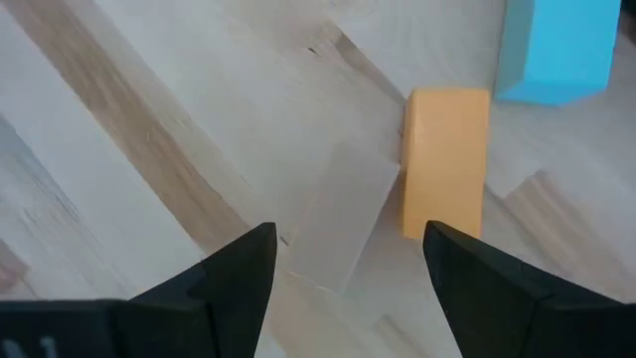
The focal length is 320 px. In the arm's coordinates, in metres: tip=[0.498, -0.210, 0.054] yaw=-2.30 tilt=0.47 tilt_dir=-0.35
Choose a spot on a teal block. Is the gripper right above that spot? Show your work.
Teal block: at (556, 45)
Spot straight below the gripper: (358, 230)
Gap right in the picture ≈ 0.075 m
Gap up in the picture ≈ 0.069 m
Picture right, in the arm's axes = (cos(yaw), sin(yaw)) = (cos(-2.30), sin(-2.30)) = (-0.666, -0.746)
Picture up, in the arm's axes = (-sin(yaw), cos(yaw)) = (0.746, -0.666)
Move = gap right * picture right + gap up * picture up = 0.075 * (-0.666, -0.746) + 0.069 * (0.746, -0.666) = (0.002, -0.102) m
Goal = tip + move = (0.498, -0.210) + (0.002, -0.102) = (0.500, -0.312) m
Distance to move = sqrt(0.002^2 + (-0.102)^2) = 0.102 m
Lined up (within 0.02 m)? 0.102 >= 0.02, so no
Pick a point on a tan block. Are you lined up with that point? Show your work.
Tan block: at (338, 215)
Spot straight below the gripper: (358, 230)
Gap right in the picture ≈ -0.008 m
Gap up in the picture ≈ 0.006 m
Picture right, in the arm's axes = (cos(yaw), sin(yaw)) = (cos(-2.30), sin(-2.30)) = (-0.666, -0.746)
Picture up, in the arm's axes = (-sin(yaw), cos(yaw)) = (0.746, -0.666)
Move = gap right * picture right + gap up * picture up = -0.008 * (-0.666, -0.746) + 0.006 * (0.746, -0.666) = (0.010, 0.002) m
Goal = tip + move = (0.498, -0.210) + (0.010, 0.002) = (0.508, -0.208) m
Distance to move = sqrt(0.010^2 + 0.002^2) = 0.010 m
Lined up (within 0.02 m)? 0.010 < 0.02, so yes
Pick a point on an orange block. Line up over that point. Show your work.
Orange block: at (444, 158)
Spot straight below the gripper: (358, 230)
Gap right in the picture ≈ 0.035 m
Gap up in the picture ≈ 0.028 m
Picture right, in the arm's axes = (cos(yaw), sin(yaw)) = (cos(-2.30), sin(-2.30)) = (-0.666, -0.746)
Picture up, in the arm's axes = (-sin(yaw), cos(yaw)) = (0.746, -0.666)
Move = gap right * picture right + gap up * picture up = 0.035 * (-0.666, -0.746) + 0.028 * (0.746, -0.666) = (-0.002, -0.045) m
Goal = tip + move = (0.498, -0.210) + (-0.002, -0.045) = (0.496, -0.255) m
Distance to move = sqrt((-0.002)^2 + (-0.045)^2) = 0.045 m
Already lined up (within 0.02 m)? 0.045 >= 0.02, so no
